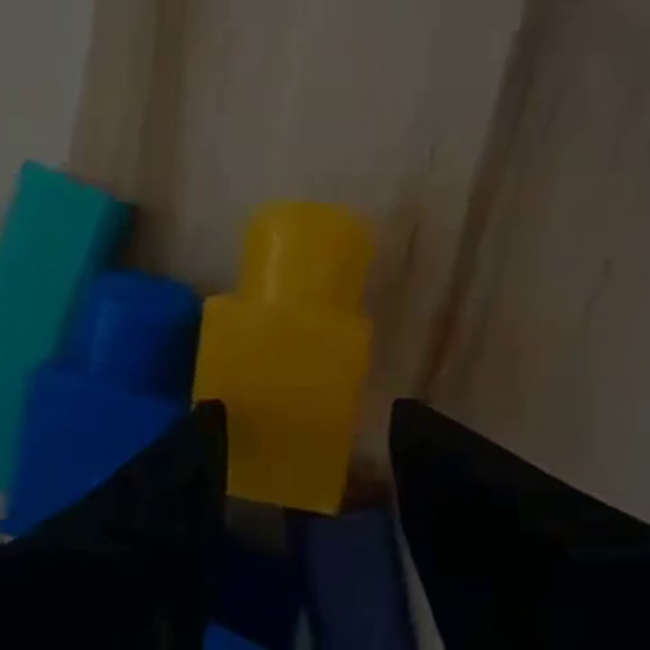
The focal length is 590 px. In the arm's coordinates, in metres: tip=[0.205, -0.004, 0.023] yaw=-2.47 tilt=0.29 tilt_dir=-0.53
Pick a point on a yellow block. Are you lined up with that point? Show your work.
Yellow block: pixel (287, 363)
Going straight down, the gripper lands at: (318, 431)
Error right in the picture ≈ -0.005 m
Error up in the picture ≈ 0.013 m
Picture right, in the arm's axes = (cos(yaw), sin(yaw)) = (cos(-2.47), sin(-2.47)) = (-0.783, -0.622)
Picture up, in the arm's axes = (-sin(yaw), cos(yaw)) = (0.622, -0.783)
Move = error right * picture right + error up * picture up = -0.005 * (-0.783, -0.622) + 0.013 * (0.622, -0.783) = (0.012, -0.007) m
Goal = tip + move = (0.205, -0.004) + (0.012, -0.007) = (0.217, -0.011) m
Distance to move = sqrt(0.012^2 + (-0.007)^2) = 0.014 m
Lined up (within 0.02 m)? 0.014 < 0.02, so yes
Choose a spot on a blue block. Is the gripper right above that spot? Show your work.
Blue block: pixel (102, 407)
Going straight down, the gripper lands at: (318, 431)
Error right in the picture ≈ -0.043 m
Error up in the picture ≈ 0.004 m
Picture right, in the arm's axes = (cos(yaw), sin(yaw)) = (cos(-2.47), sin(-2.47)) = (-0.783, -0.622)
Picture up, in the arm's axes = (-sin(yaw), cos(yaw)) = (0.622, -0.783)
Move = error right * picture right + error up * picture up = -0.043 * (-0.783, -0.622) + 0.004 * (0.622, -0.783) = (0.036, 0.024) m
Goal = tip + move = (0.205, -0.004) + (0.036, 0.024) = (0.241, 0.020) m
Distance to move = sqrt(0.036^2 + 0.024^2) = 0.043 m
Lined up (within 0.02 m)? 0.043 >= 0.02, so no
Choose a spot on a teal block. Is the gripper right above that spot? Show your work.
Teal block: pixel (27, 325)
Going straight down, the gripper lands at: (318, 431)
Error right in the picture ≈ -0.065 m
Error up in the picture ≈ 0.019 m
Picture right, in the arm's axes = (cos(yaw), sin(yaw)) = (cos(-2.47), sin(-2.47)) = (-0.783, -0.622)
Picture up, in the arm's axes = (-sin(yaw), cos(yaw)) = (0.622, -0.783)
Move = error right * picture right + error up * picture up = -0.065 * (-0.783, -0.622) + 0.019 * (0.622, -0.783) = (0.063, 0.026) m
Goal = tip + move = (0.205, -0.004) + (0.063, 0.026) = (0.268, 0.022) m
Distance to move = sqrt(0.063^2 + 0.026^2) = 0.068 m
Lined up (within 0.02 m)? 0.068 >= 0.02, so no
